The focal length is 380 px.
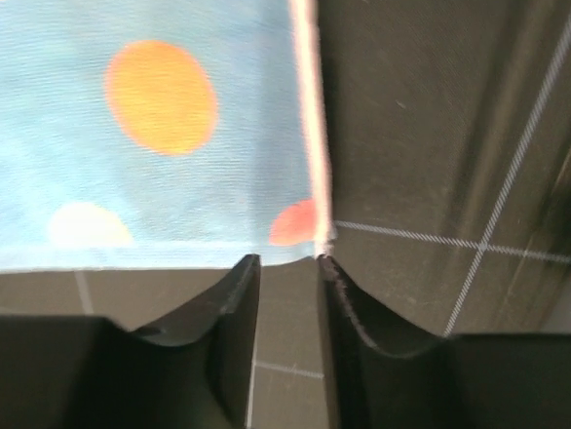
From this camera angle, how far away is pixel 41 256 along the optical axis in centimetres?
21.3

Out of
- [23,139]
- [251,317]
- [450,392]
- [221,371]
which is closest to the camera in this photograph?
[450,392]

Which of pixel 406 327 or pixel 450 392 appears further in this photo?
pixel 406 327

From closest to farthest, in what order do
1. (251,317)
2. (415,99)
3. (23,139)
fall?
(251,317) → (415,99) → (23,139)

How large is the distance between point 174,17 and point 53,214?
0.394ft

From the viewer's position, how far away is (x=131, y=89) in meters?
0.160

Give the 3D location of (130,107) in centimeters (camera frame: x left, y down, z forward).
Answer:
(6.6, -4.5, 16.4)

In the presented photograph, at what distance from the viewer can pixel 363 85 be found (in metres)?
0.151

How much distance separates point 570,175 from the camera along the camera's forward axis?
151 millimetres

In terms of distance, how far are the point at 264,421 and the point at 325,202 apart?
18.0 centimetres

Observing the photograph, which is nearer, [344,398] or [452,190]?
[344,398]

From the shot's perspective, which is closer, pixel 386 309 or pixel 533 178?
pixel 386 309

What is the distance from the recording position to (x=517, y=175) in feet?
0.510

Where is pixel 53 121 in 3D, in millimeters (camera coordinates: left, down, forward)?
(105, -42, 174)

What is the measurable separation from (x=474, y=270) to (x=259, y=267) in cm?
10.7

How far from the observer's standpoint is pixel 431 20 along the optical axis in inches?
5.37

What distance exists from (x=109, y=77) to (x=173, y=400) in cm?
14.6

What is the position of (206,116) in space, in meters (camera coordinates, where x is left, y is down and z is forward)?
(0.033, -0.041, 0.161)

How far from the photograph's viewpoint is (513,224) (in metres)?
0.166

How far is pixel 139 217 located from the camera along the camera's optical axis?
190 millimetres

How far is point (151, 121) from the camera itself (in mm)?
166

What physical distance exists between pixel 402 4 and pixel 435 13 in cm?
1.2
